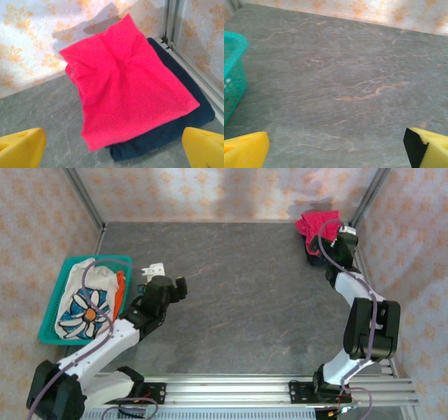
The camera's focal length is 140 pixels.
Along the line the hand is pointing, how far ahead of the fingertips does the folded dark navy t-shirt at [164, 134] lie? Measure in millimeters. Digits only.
77

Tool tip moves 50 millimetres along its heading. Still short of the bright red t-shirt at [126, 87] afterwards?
Yes.

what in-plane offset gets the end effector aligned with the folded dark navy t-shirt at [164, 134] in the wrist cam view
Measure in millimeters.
right 74, down 83

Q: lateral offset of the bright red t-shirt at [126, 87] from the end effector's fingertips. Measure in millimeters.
right 20

